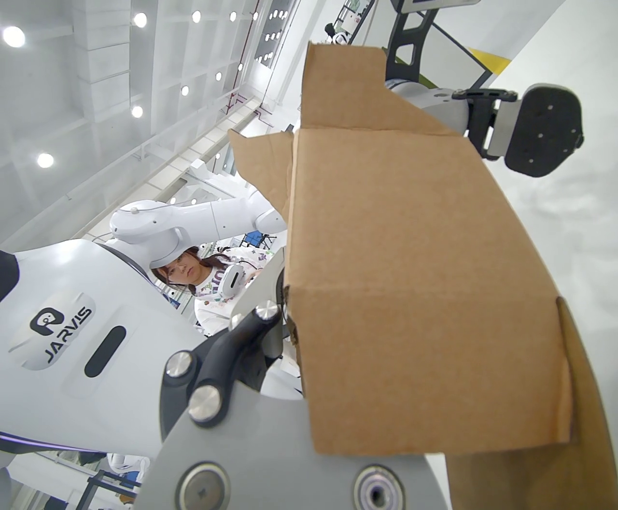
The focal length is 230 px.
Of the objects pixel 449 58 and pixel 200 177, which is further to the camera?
pixel 200 177

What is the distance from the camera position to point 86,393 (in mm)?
256

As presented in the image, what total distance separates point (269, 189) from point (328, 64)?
0.065 meters

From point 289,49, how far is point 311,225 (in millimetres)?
6515

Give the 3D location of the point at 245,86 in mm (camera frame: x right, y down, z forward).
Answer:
(-1630, -3953, 5857)

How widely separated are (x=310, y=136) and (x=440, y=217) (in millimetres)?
62

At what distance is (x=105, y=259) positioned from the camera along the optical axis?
34.6 cm

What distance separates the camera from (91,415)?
0.845 feet

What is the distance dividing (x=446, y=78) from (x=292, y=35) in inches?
208.53

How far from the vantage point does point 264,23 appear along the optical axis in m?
4.891

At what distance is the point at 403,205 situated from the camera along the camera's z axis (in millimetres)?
80

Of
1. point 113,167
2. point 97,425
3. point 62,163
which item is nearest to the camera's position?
point 97,425

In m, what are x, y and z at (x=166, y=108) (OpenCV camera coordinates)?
(-2.833, -2.590, 4.423)

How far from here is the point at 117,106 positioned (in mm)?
3772

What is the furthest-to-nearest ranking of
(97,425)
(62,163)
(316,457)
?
(62,163)
(97,425)
(316,457)

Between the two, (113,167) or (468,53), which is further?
(113,167)

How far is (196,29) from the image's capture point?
406.8cm

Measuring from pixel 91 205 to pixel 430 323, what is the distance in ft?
18.203

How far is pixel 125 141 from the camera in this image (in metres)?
4.112

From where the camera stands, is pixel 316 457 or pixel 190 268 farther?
pixel 190 268

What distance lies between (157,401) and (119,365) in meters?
0.083

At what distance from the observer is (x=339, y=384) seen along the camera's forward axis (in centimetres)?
5.4

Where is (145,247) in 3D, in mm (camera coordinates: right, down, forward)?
(-326, 18, 446)
